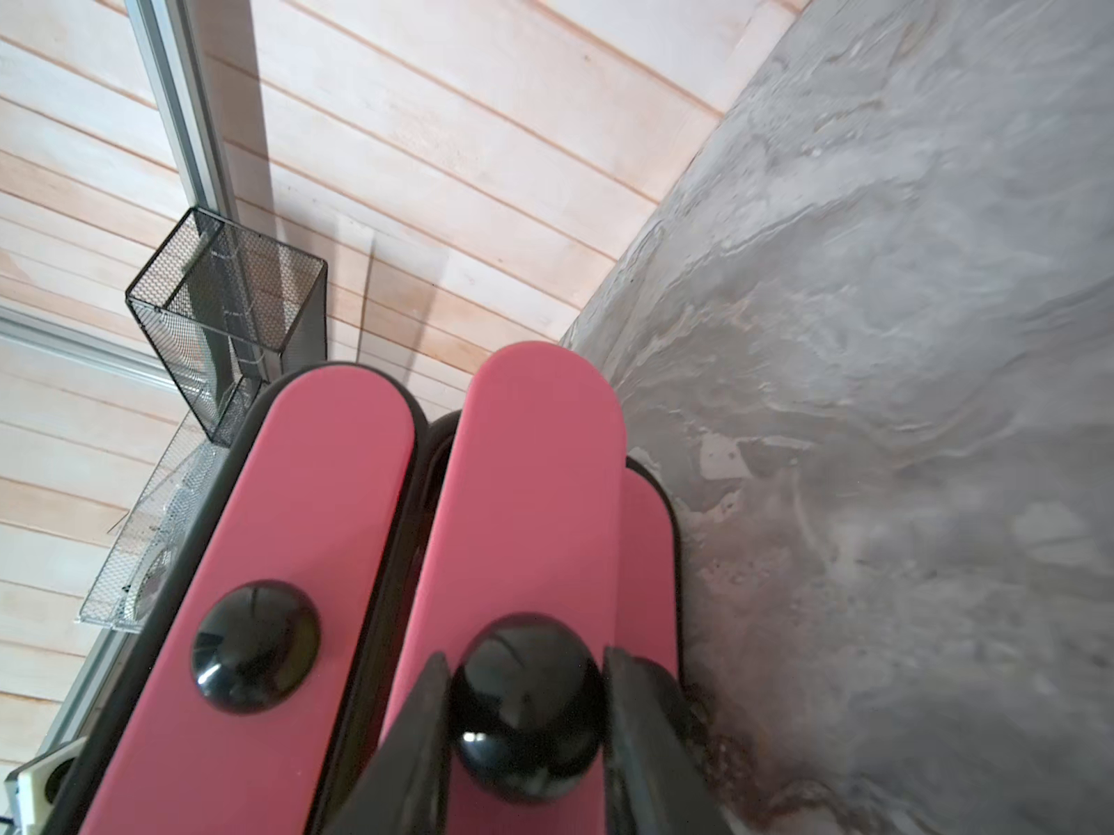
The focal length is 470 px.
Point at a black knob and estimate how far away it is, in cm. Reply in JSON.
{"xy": [258, 639], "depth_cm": 12.1}
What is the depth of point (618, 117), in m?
0.362
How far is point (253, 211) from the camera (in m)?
0.515
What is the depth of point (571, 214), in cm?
44.5
